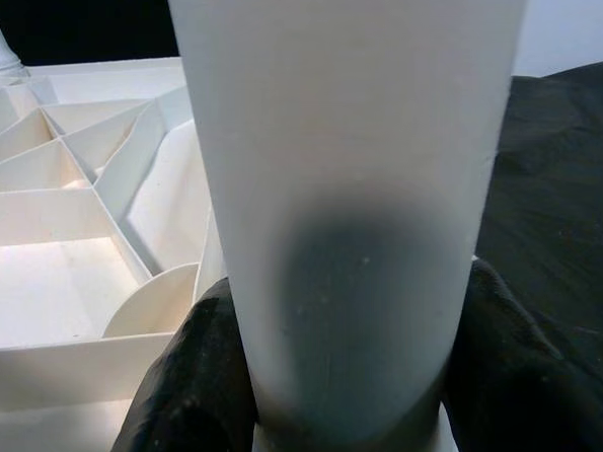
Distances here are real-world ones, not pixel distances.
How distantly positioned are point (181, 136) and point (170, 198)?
108mm

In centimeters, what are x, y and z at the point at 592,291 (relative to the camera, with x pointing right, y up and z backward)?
(15.5, -3.5, -21.7)

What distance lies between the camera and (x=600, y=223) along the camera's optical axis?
0.879 feet

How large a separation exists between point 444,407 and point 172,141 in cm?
32.9

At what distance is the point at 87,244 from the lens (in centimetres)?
23.3

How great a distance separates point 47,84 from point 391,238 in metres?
0.48

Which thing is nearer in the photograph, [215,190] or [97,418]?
[215,190]

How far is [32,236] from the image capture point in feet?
0.77

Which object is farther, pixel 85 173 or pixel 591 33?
pixel 591 33

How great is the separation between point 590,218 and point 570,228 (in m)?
0.02

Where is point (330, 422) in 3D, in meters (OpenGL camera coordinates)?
(0.005, -0.030, -0.062)

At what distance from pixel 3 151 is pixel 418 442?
0.35m

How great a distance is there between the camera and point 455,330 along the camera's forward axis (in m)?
0.06

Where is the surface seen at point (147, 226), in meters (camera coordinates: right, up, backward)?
(-0.092, 0.000, -0.244)

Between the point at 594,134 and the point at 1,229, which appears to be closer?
the point at 1,229

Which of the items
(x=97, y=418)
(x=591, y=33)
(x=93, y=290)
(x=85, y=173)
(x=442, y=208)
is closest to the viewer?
(x=442, y=208)

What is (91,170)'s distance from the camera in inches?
11.96

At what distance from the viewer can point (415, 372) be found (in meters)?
0.06

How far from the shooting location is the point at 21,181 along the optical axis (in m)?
0.28

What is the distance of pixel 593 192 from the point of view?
0.30 m

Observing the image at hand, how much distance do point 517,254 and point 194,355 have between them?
0.24 m

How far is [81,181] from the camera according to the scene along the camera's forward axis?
0.957ft

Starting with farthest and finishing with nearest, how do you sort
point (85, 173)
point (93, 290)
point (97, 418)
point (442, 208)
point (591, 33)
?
point (591, 33) > point (85, 173) > point (93, 290) > point (97, 418) > point (442, 208)
